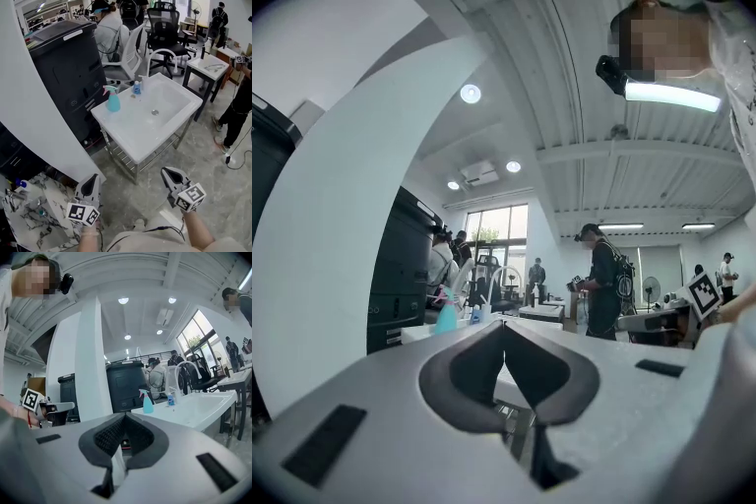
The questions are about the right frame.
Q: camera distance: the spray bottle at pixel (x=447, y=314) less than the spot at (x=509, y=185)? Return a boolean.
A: true
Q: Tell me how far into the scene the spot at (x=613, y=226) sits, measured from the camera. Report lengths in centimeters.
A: 322.0
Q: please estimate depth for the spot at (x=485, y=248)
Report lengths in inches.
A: 239.2
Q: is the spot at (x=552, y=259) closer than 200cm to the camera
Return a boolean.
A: false
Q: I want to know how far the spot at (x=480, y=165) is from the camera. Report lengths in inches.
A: 185.5
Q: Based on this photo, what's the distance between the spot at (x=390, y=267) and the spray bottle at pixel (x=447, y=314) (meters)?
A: 0.295
